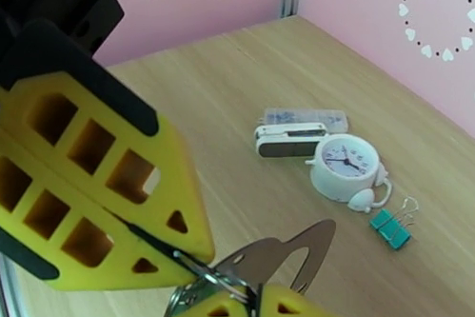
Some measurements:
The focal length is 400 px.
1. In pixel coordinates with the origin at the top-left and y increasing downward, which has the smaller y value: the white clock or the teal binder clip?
the white clock
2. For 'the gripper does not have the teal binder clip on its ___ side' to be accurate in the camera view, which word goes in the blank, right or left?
left
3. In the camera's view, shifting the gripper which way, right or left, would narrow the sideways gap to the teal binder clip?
right
